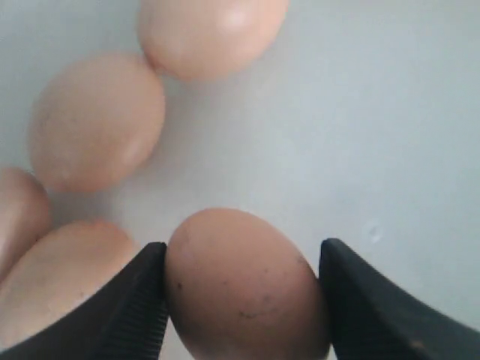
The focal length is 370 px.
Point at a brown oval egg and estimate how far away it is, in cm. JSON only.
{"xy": [245, 299], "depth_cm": 8.1}
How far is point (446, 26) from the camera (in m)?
0.153
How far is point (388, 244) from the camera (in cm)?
15.6
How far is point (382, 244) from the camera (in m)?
0.156
